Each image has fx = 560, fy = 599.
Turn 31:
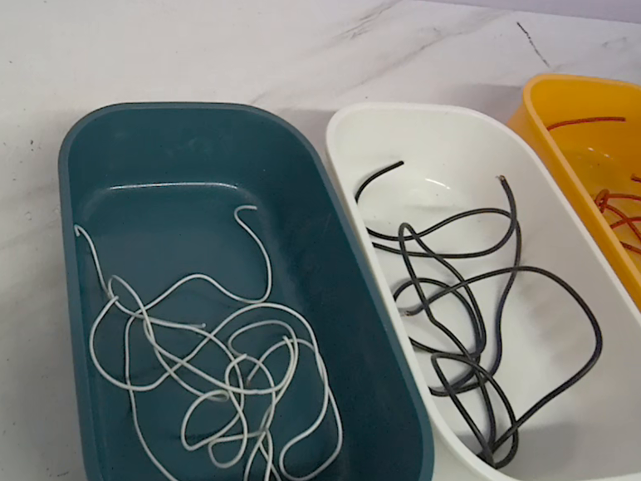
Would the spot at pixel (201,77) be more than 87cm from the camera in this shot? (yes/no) no
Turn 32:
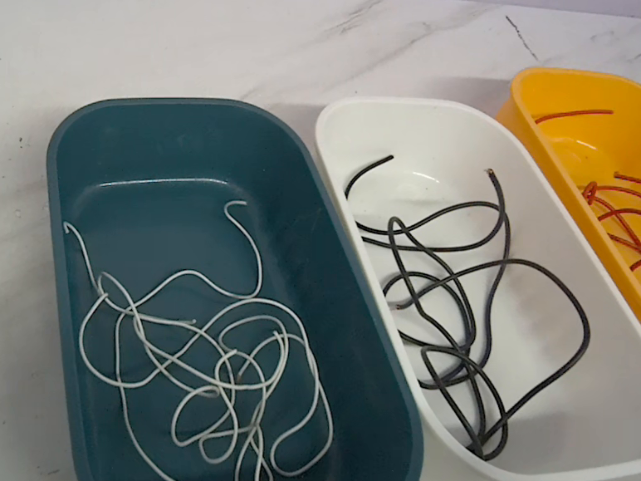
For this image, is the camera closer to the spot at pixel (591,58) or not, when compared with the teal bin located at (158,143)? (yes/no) no
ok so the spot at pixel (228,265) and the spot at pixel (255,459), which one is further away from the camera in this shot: the spot at pixel (228,265)
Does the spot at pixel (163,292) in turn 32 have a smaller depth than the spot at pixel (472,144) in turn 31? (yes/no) yes
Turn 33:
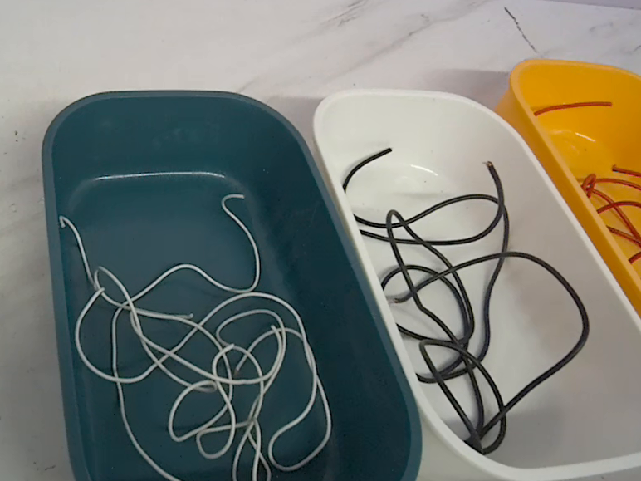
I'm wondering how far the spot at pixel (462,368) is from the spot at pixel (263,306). approx. 13cm
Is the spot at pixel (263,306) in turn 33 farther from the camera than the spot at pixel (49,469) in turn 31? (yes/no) yes
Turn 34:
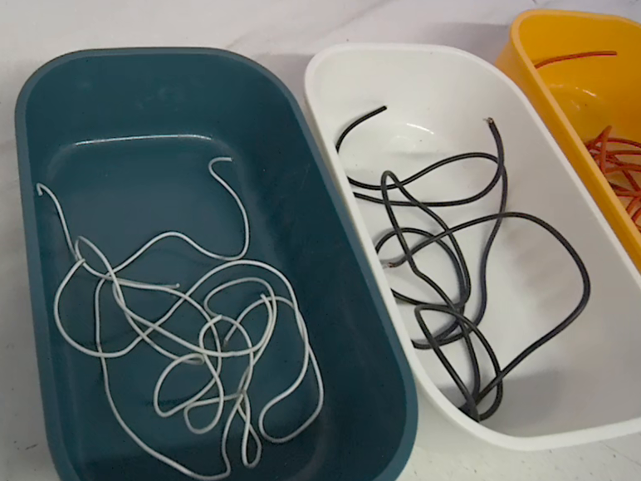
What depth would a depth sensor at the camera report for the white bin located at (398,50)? approx. 41cm
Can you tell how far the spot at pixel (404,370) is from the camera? approx. 28cm
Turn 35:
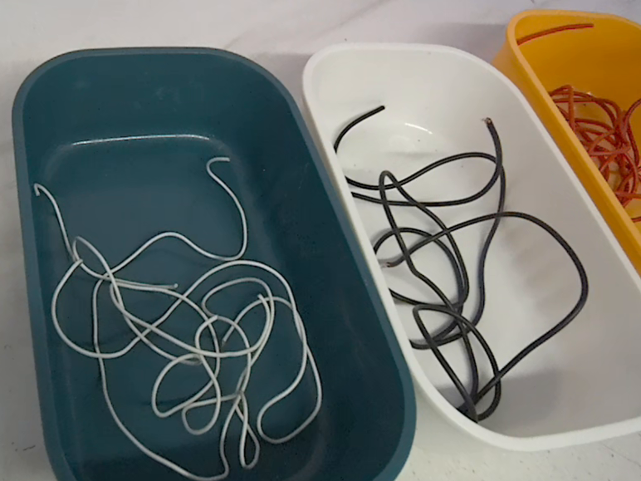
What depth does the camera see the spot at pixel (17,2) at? approx. 37cm
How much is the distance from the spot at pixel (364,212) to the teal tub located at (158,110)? approx. 15cm
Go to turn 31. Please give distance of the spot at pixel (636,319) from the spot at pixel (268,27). approx. 36cm
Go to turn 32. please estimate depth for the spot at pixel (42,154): approx. 36cm
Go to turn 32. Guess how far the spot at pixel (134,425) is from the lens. approx. 29cm
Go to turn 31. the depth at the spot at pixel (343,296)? approx. 34cm
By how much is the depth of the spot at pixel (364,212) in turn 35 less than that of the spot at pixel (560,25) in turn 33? 32cm
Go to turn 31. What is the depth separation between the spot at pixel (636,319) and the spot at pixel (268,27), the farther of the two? approx. 15cm
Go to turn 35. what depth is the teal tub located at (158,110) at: approx. 34cm
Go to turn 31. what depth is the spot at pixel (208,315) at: approx. 34cm
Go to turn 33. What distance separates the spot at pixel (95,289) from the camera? approx. 31cm
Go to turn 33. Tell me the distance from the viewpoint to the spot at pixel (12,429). approx. 26cm
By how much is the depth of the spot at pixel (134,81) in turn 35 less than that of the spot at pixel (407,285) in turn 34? 7cm
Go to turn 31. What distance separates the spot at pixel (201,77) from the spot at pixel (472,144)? approx. 22cm
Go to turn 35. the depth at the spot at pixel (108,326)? approx. 29cm
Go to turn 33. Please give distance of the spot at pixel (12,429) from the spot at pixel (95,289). approx. 9cm
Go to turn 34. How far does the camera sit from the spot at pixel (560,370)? approx. 40cm
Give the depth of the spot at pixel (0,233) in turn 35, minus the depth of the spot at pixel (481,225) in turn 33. -19cm
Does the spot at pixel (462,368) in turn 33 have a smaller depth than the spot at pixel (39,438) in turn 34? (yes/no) no
